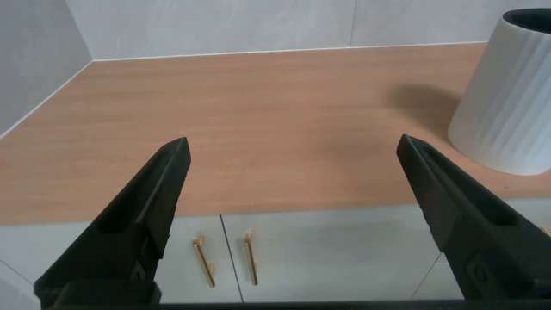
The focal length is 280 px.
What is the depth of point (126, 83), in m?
0.723
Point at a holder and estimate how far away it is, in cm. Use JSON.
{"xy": [508, 86], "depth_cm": 38.5}
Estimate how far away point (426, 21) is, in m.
0.828
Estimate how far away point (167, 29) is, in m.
0.802
